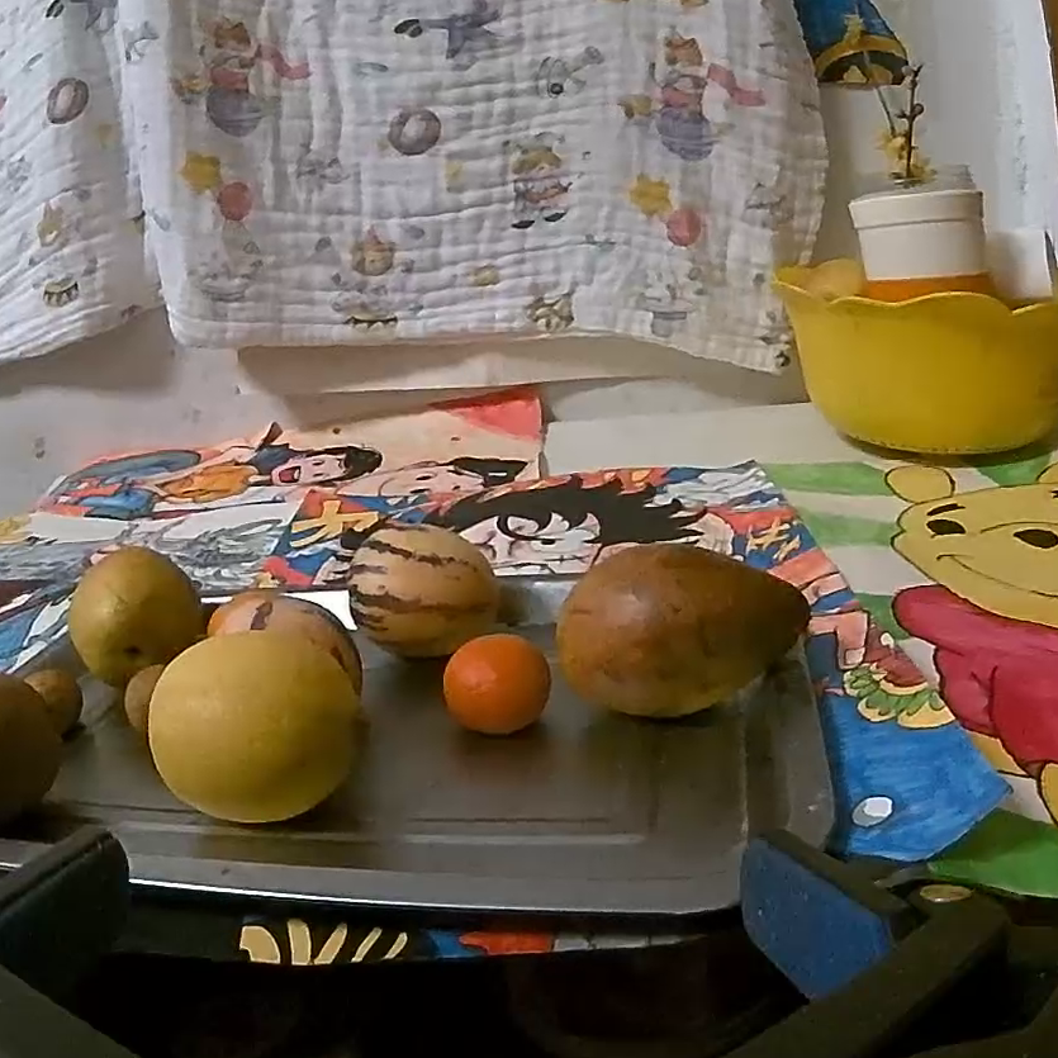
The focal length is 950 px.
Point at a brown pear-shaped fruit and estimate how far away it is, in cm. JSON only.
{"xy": [665, 631], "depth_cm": 26.4}
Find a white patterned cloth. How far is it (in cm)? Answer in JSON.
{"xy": [328, 36], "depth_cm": 56.4}
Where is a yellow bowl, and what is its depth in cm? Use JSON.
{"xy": [954, 374], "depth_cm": 44.0}
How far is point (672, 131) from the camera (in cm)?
55.3
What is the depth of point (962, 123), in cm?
53.7
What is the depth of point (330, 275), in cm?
62.5
